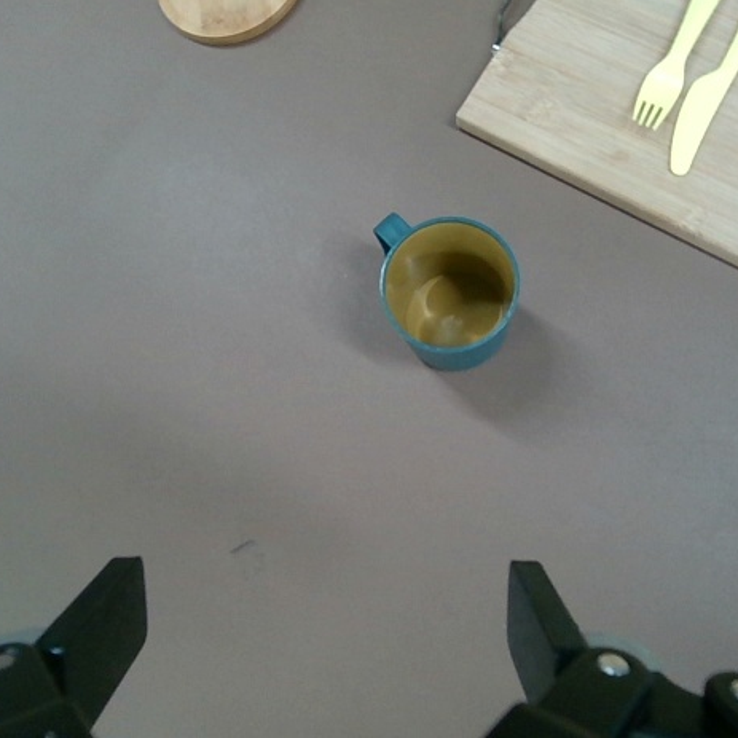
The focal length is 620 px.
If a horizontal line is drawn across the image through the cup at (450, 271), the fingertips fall below it.
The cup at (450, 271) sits 32.6 cm from the gripper's fingertips.
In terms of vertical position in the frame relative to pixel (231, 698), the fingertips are further up.
